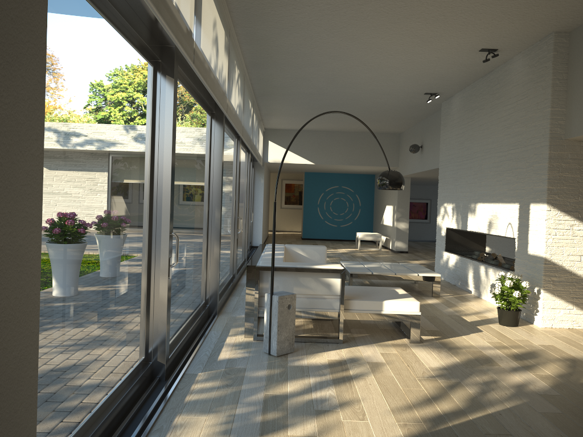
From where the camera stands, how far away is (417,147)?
34.9 ft

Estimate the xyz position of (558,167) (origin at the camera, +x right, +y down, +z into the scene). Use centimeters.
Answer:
(275, -46, 520)

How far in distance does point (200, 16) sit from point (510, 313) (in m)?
4.11

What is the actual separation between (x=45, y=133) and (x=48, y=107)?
0.32 feet

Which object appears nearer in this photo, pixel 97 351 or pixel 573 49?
pixel 97 351

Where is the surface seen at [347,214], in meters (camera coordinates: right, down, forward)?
(1.82, 0.09, 16.35)

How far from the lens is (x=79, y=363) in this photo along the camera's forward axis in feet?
7.43

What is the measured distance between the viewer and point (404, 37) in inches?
217

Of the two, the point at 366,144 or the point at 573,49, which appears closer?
the point at 573,49

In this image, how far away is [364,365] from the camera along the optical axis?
3.79m

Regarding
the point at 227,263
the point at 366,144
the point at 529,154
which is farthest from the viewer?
the point at 366,144

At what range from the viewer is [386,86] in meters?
7.83

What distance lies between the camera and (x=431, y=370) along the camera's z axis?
373 cm

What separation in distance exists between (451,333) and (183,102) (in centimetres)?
325

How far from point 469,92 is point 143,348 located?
244 inches

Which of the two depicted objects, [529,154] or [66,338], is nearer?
[66,338]

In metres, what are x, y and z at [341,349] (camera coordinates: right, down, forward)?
(0.41, 1.14, 4.20)

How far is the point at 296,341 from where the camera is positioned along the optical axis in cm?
435

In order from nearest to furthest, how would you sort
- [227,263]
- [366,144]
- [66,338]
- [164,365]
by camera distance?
[66,338]
[164,365]
[227,263]
[366,144]

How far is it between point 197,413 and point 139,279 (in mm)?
887

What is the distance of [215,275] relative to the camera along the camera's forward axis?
206 inches

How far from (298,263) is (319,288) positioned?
310 mm

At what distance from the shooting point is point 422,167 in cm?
1066
